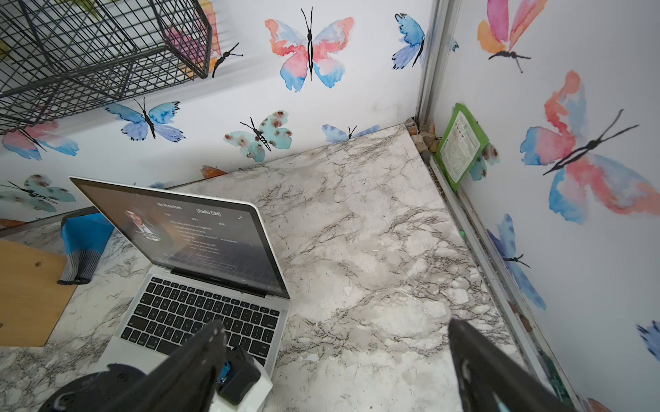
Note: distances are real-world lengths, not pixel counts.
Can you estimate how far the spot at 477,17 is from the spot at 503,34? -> approx 6.0 cm
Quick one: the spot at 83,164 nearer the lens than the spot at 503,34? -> No
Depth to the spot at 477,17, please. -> It's about 34.2 cm away.
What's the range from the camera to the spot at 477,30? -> About 34.8 cm from the camera.
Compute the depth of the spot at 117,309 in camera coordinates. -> Maybe 43.9 cm.
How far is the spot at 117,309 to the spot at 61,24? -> Around 43.8 cm.
